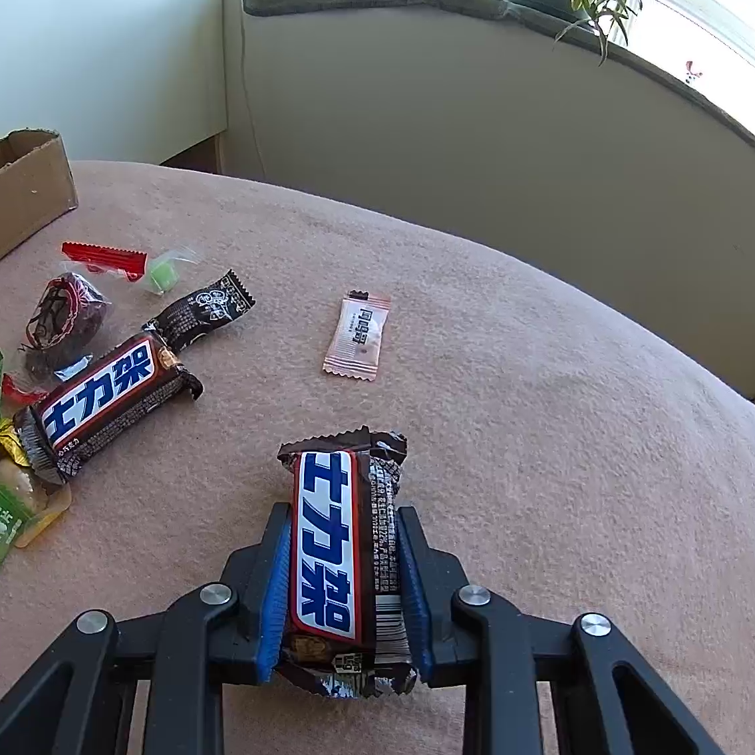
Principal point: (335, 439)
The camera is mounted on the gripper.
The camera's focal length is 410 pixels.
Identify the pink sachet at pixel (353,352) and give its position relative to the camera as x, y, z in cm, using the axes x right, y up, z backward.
(0.6, 2.6, -17.0)
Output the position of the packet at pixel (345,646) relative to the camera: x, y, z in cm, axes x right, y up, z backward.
(0.2, -5.7, -8.9)
